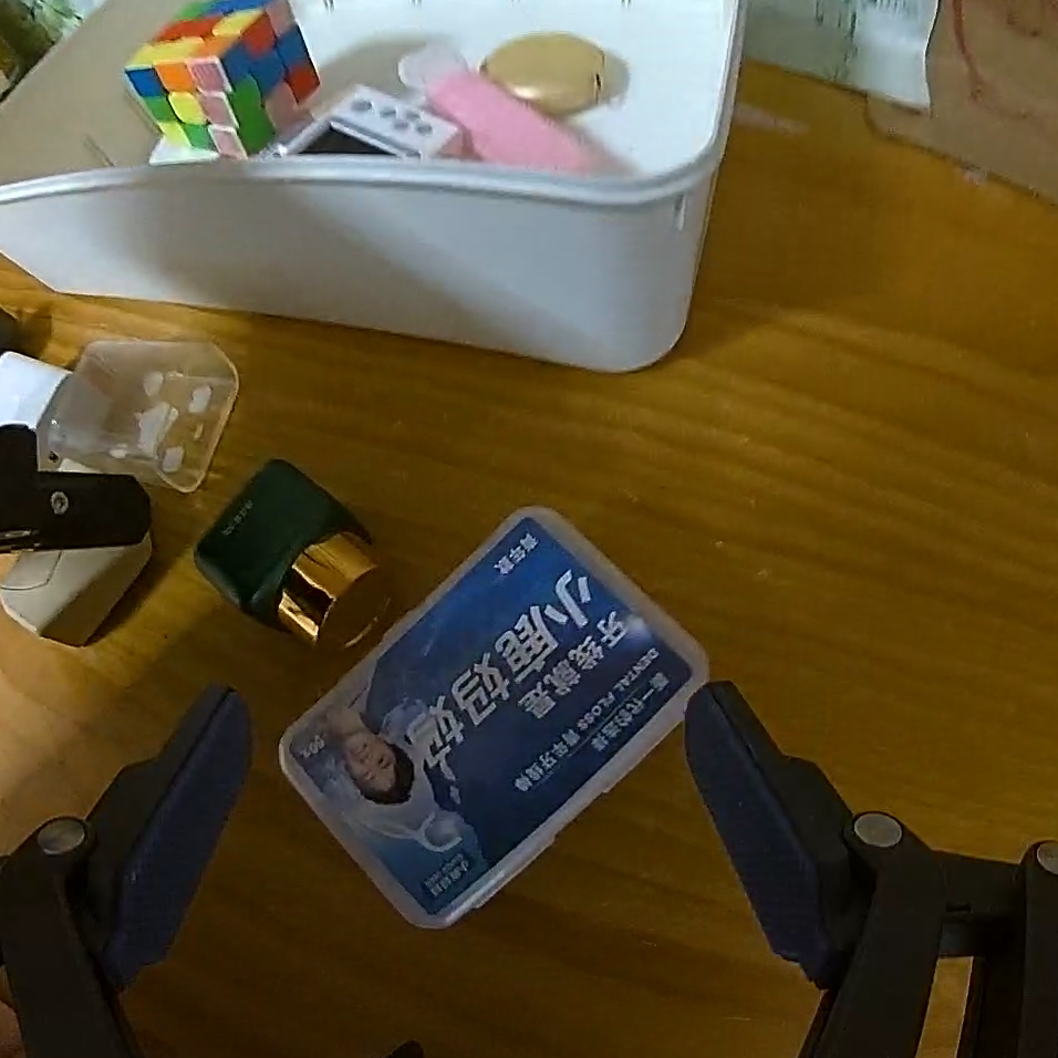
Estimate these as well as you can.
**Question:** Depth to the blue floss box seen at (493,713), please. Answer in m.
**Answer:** roughly 0.143m

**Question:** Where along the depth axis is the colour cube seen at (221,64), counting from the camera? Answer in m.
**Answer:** roughly 0.206m

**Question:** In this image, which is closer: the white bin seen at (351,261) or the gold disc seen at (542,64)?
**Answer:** the white bin

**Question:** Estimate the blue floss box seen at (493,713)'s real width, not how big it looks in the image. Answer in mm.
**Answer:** roughly 58mm

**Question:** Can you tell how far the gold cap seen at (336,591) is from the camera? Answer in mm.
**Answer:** roughly 161mm

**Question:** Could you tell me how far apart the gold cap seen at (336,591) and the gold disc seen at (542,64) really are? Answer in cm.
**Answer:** roughly 22.6cm

